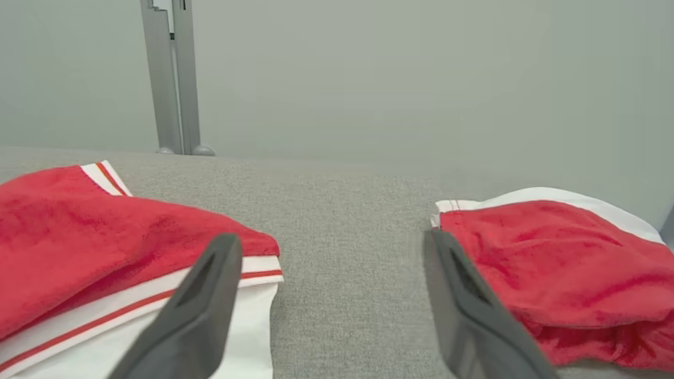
### camera to the surface at [547, 43] distance pls
Reply in plain English.
76.9 centimetres.

### Depth-wise, the surface at [165, 51] or the surface at [669, 316]: which comes first? Reply in plain English.
Closer: the surface at [669, 316]

### Find the real distance, not the image one, between the surface at [150, 227] and the surface at [547, 43]. Reply in plain English.
~73.5 centimetres

### Depth estimate for the surface at [380, 216], please. Reply in plain English.
Depth: 39.4 centimetres.

